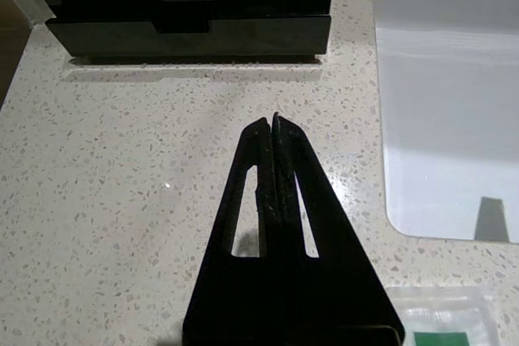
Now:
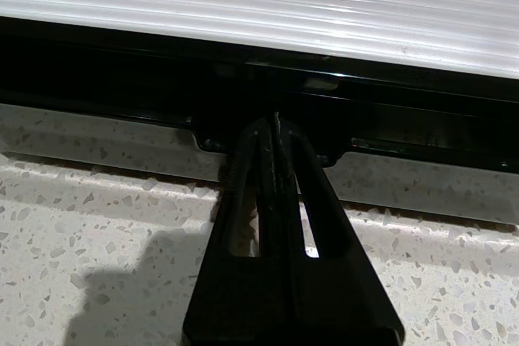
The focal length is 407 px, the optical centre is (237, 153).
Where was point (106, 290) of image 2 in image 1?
[128, 110]
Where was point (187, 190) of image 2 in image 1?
[161, 66]
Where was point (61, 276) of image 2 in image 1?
[107, 107]
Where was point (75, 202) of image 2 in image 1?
[110, 77]
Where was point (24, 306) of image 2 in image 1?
[93, 120]
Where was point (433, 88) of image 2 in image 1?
out of view
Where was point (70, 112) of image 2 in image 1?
[104, 23]
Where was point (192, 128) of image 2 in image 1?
[153, 22]
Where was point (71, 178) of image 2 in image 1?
[106, 69]
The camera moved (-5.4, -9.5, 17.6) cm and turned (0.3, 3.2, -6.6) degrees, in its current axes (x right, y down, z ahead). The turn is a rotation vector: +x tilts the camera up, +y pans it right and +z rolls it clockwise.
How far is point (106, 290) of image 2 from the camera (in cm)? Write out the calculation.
In image 1: (128, 110)
Lens distortion: small
With the camera's turn undone = (128, 110) rotated by (-0.3, -3.2, 6.6) degrees = (109, 98)
Disparity in y = 98 - 290 = -192 px
Pixels from centre = 98 - 153 = -55 px
Depth = (focal length * move down - pixels from centre * move ahead) / disparity = (407 * (-9.5) - (-55) * 17.6) / (-192) = (-3866.5 - (-968)) / (-192) = -2898.5 / (-192) = 15.1 cm
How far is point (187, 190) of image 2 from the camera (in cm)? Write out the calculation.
In image 1: (161, 66)
Lens distortion: small
With the camera's turn undone = (161, 66) rotated by (-0.3, -3.2, 6.6) degrees = (148, 58)
Disparity in y = 58 - 190 = -132 px
Pixels from centre = 58 - 153 = -95 px
Depth = (focal length * move down - pixels from centre * move ahead) / disparity = (407 * (-9.5) - (-95) * 17.6) / (-132) = (-3866.5 - (-1672)) / (-132) = -2194.5 / (-132) = 16.6 cm
